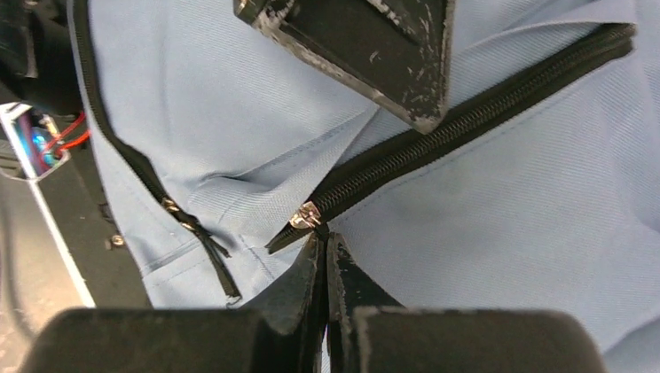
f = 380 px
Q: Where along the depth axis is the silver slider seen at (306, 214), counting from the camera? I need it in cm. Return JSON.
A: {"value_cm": 18.7}
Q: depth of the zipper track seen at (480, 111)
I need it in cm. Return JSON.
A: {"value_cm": 17.1}
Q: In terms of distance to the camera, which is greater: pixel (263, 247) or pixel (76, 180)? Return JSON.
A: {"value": "pixel (76, 180)"}
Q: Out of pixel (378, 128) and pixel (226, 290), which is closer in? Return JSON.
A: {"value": "pixel (378, 128)"}
